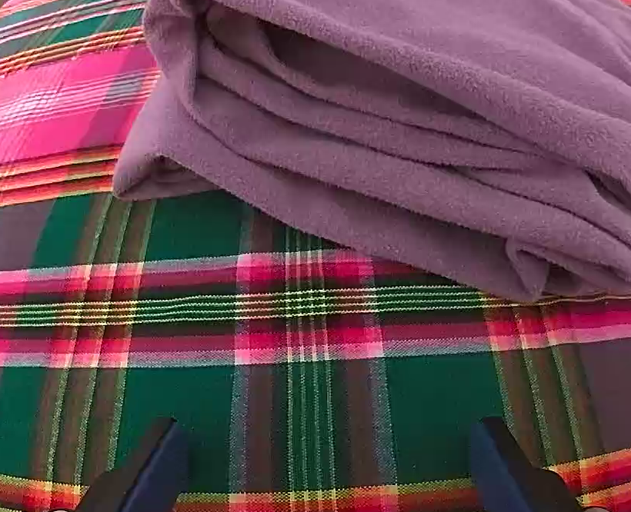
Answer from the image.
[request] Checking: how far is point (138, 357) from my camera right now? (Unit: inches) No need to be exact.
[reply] 5 in, roughly.
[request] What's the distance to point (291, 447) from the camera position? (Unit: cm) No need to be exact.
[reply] Point (291, 447) sits about 12 cm away.
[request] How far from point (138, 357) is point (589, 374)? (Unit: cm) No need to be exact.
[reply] Around 14 cm, point to point.
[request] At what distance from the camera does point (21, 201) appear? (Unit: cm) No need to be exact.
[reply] Around 18 cm.
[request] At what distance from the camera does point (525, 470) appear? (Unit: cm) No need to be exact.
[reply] Its depth is about 9 cm.
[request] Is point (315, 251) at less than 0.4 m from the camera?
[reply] Yes.
